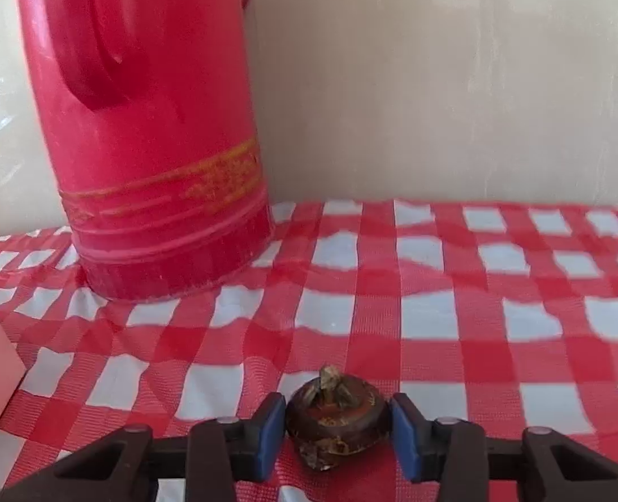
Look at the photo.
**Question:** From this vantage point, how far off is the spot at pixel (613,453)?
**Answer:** 124 mm

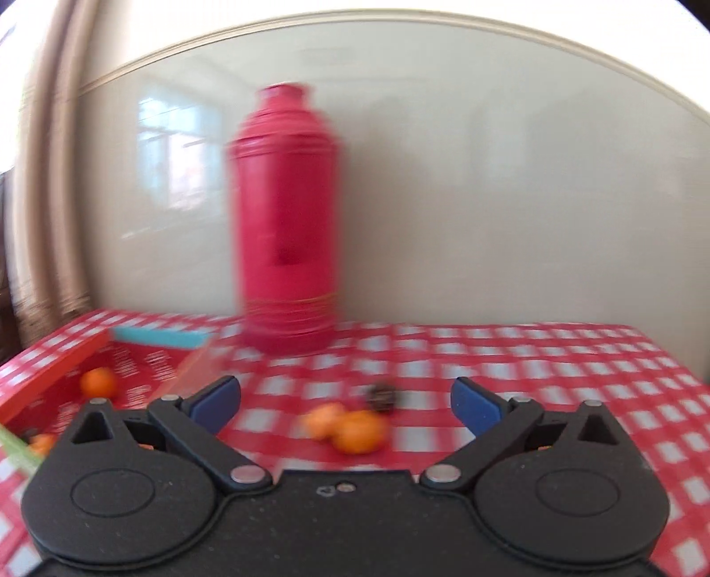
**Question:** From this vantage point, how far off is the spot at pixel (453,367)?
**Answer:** 392 mm

